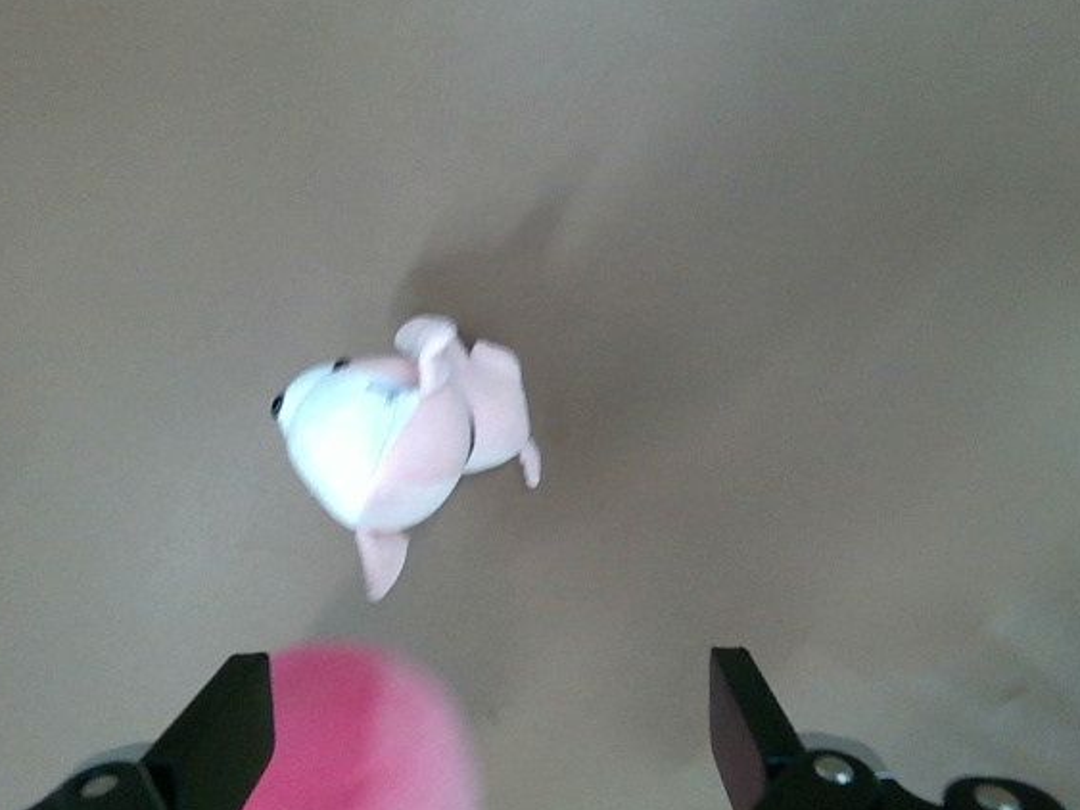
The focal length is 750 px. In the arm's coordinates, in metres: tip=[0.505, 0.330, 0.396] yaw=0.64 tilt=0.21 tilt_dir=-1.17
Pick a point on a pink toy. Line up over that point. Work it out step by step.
Pink toy: at (384, 434)
Going straight down, the gripper lands at: (546, 299)
Error right in the image ≈ -0.082 m
Error up in the image ≈ -0.041 m
Image right, in the arm's axes = (cos(yaw), sin(yaw)) = (cos(0.64), sin(0.64)) = (0.802, 0.597)
Image up, in the arm's axes = (-sin(yaw), cos(yaw)) = (-0.597, 0.802)
Move = error right × image right + error up × image up = -0.082 × (0.802, 0.597) + (-0.041) × (-0.597, 0.802) = (-0.041, -0.082) m
Goal = tip + move = (0.505, 0.330) + (-0.041, -0.082) = (0.464, 0.248) m
Distance to move = √((-0.041)² + (-0.082)²) = 0.092 m
Already lined up (within 0.02 m)? 0.092 ≥ 0.02, so no
